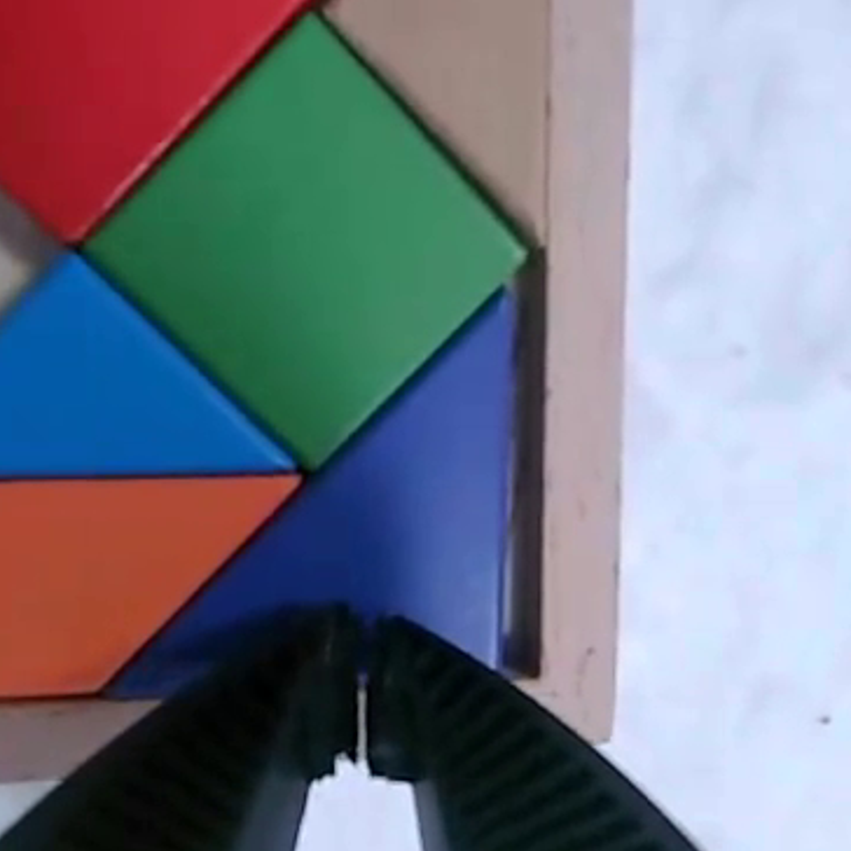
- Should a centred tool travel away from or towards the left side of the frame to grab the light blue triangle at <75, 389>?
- towards
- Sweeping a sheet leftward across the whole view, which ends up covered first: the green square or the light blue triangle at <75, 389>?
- the green square
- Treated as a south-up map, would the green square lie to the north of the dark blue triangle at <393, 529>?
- no
